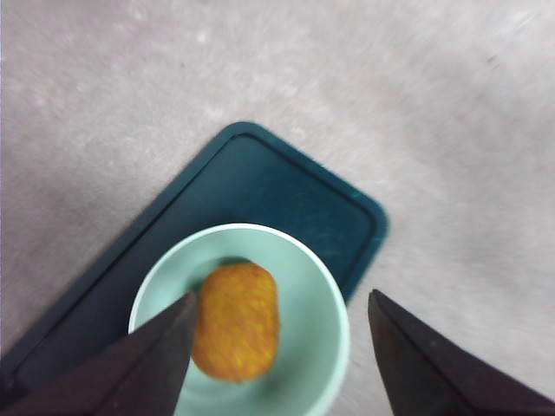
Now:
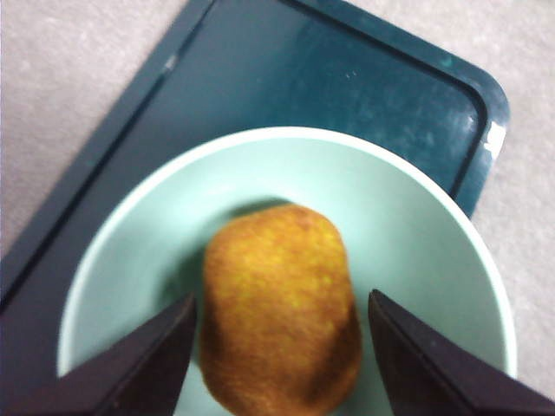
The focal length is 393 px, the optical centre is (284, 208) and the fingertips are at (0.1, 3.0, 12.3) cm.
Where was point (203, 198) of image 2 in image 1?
[206, 253]
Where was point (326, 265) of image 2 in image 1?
[263, 296]
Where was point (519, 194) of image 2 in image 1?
[392, 278]
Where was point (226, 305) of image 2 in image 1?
[210, 309]
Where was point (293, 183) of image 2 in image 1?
[254, 252]
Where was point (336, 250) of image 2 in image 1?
[271, 289]
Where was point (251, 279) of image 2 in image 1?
[224, 296]
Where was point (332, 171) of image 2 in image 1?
[275, 248]
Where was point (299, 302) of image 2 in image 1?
[246, 312]
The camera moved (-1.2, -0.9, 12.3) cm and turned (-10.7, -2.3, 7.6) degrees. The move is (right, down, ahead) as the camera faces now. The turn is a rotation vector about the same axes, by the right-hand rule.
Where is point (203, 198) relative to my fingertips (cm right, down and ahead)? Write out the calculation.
Match in image 1: (206, 253)
Lens distortion: small
With the camera's turn undone = (206, 253) rotated by (10.7, 2.3, -7.6) degrees = (224, 188)
Parallax in x = 224 − 203 = 21 px
Pixels from centre = 224 − 284 = -60 px
Depth = (focal length × move right − pixels from centre × move ahead) / parallax = (393 × (-1.2) − (-60) × 12.3) / 21 = (-471.6 − (-738)) / 21 = 266.4 / 21 = 12.7 cm
Right of the camera = (x − centre x) × depth / focal length = (203 − 284) × 12.7 / 393 = -2.6 cm
Down from the camera = (y − centre y) × depth / focal length = (198 − 208) × 12.7 / 393 = -0.3 cm
From the fingertips = (right, down, depth) − fingertips = (-2.6, -0.3, 12.7) − (0.1, 3.0, 12.3) = (-2.7, -3.3, 0.4) cm
Would closing now pinch that exact spot? no
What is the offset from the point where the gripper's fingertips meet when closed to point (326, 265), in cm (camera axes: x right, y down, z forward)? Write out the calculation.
Match in image 1: (263, 296)
Lens distortion: small
With the camera's turn undone = (263, 296) rotated by (10.7, 2.3, -7.6) degrees = (286, 222)
Parallax in y = 222 − 265 = -43 px
Pixels from centre = 222 − 208 = 14 px
Depth = (focal length × move down − pixels from centre × move ahead) / parallax = (393 × (-0.9) − 14 × 12.3) / (-43) = (-353.7 − 172.2) / (-43) = -525.9 / (-43) = 12.2 cm
Right of the camera = (x − centre x) × depth / focal length = (326 − 284) × 12.2 / 393 = 1.3 cm
Down from the camera = (y − centre y) × depth / focal length = (265 − 208) × 12.2 / 393 = 1.8 cm
From the fingertips = (right, down, depth) − fingertips = (1.3, 1.8, 12.2) − (0.1, 3.0, 12.3) = (1.2, -1.2, -0.1) cm
Would closing now pinch that exact spot? maybe
